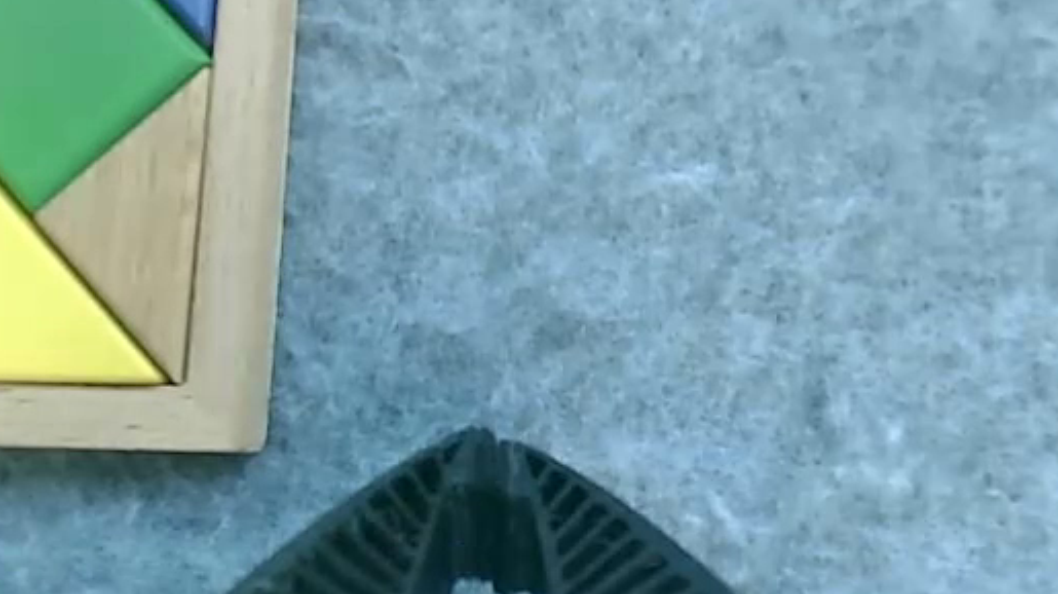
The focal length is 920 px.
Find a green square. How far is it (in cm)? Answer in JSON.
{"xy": [62, 56], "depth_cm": 14.2}
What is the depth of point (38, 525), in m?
0.139
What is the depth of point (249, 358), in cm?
13.7
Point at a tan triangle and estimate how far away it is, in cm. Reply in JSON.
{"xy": [122, 223], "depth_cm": 13.8}
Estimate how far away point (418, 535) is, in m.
0.105
